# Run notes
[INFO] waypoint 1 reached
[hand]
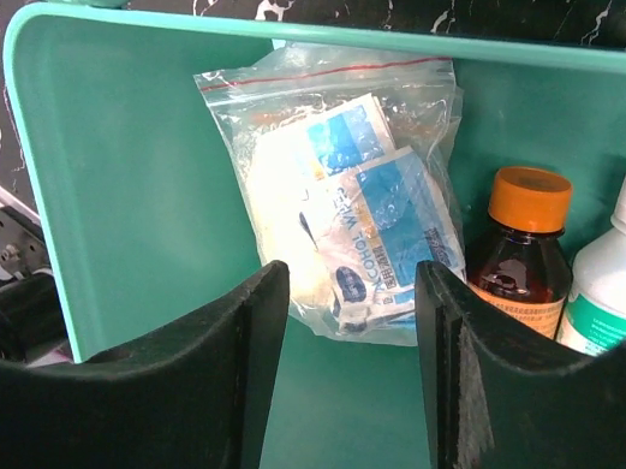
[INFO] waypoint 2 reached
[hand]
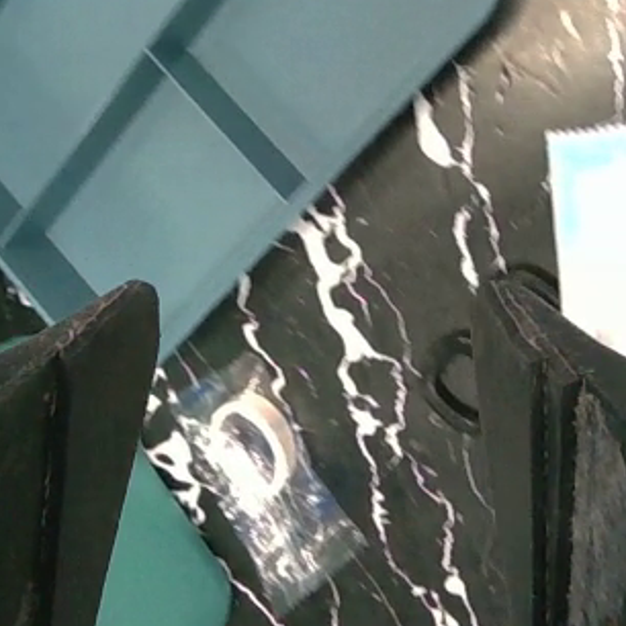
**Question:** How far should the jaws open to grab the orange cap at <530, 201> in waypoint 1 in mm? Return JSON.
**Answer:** {"estimate_mm": 27}

